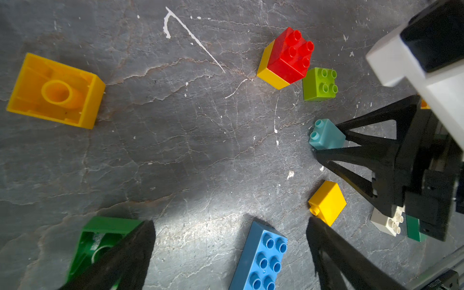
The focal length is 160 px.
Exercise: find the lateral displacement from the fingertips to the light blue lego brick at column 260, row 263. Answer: right 2.4 centimetres
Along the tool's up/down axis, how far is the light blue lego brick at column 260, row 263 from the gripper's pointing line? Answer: down 6.4 centimetres
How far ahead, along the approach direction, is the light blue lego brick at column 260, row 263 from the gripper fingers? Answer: 1.7 centimetres
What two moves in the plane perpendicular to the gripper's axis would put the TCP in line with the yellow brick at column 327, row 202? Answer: right 11.1 centimetres / down 5.8 centimetres
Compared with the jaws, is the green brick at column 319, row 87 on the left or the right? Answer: right
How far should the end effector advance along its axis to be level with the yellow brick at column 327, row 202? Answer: 7.3 centimetres
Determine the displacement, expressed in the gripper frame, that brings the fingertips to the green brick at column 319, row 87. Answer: right 9.9 centimetres / up 5.4 centimetres / forward 12.4 centimetres
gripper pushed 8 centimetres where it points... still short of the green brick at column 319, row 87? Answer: yes
